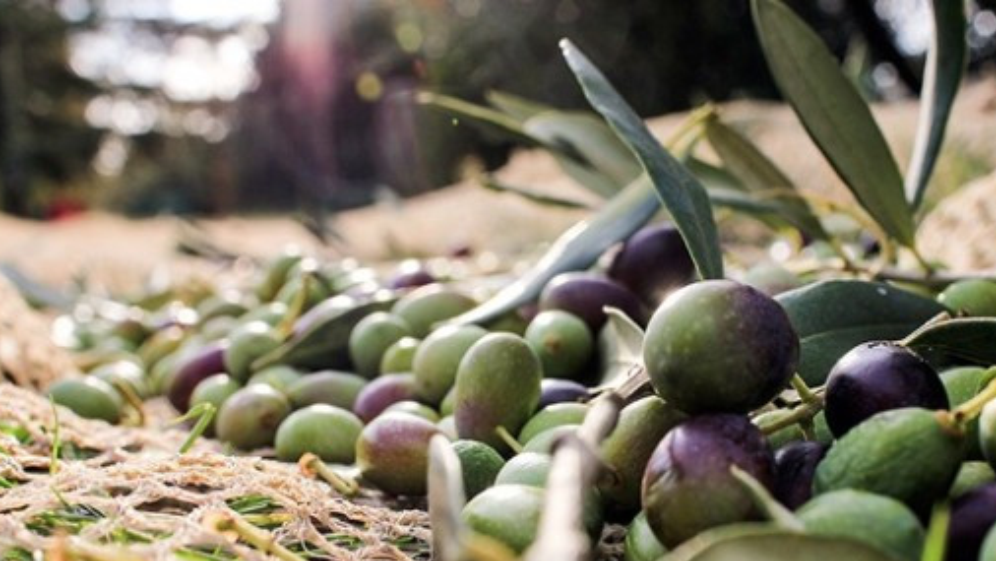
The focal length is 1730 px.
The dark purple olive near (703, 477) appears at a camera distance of 241 mm.
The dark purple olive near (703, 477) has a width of 16 mm.
